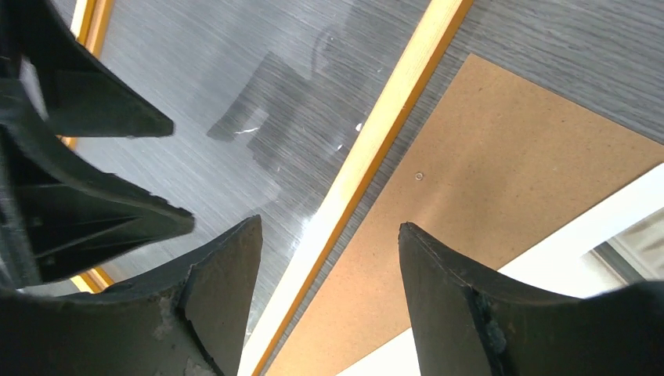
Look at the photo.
Work out how far left or right the brown backing board at [521, 158] is from the claw. Right 0.105 metres.
if the hand moves 0.03 metres straight ahead, does it still fall short of the brown backing board at [521, 158] Yes.
